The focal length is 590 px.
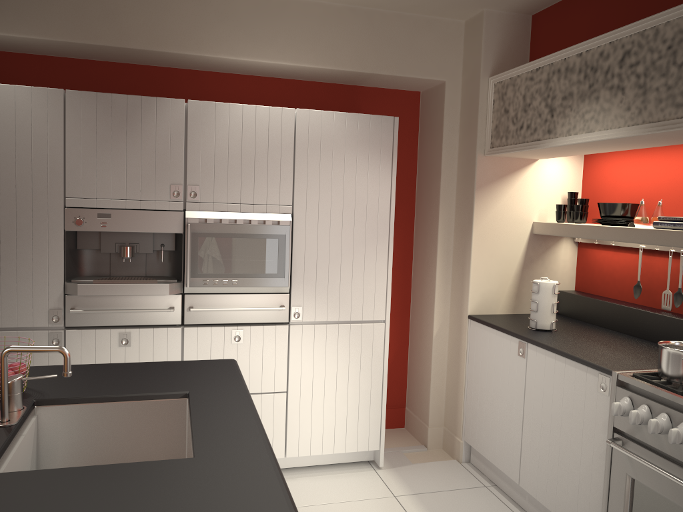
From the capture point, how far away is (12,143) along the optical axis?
309 centimetres

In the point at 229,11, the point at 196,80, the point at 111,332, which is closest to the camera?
the point at 111,332

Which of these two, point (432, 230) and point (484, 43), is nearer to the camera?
point (484, 43)

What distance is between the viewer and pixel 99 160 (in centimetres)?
322

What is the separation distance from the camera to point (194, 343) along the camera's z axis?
3.44 m

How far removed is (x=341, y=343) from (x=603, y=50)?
2165 millimetres

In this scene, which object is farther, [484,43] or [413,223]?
[413,223]

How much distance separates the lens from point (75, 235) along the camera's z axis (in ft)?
11.0

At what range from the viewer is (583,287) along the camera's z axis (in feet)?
13.4

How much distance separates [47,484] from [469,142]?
3277mm

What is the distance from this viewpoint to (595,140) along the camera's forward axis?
2877 mm

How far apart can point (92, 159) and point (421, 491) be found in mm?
2704

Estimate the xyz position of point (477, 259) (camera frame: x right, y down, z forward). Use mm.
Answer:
(909, 43, 3943)

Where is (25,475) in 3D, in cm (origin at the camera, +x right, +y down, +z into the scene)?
(-76, 54, 143)

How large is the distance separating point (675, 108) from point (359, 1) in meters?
2.07

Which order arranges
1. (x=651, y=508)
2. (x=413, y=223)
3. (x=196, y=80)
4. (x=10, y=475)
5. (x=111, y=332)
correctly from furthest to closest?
(x=413, y=223) → (x=196, y=80) → (x=111, y=332) → (x=651, y=508) → (x=10, y=475)

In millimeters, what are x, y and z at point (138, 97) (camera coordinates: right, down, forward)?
(-1114, -853, 3244)

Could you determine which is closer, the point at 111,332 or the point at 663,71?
the point at 663,71

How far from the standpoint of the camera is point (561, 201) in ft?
13.4

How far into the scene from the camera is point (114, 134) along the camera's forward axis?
127 inches

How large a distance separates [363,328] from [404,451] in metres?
1.08

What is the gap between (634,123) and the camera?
104 inches

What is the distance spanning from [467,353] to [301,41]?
2.31 meters
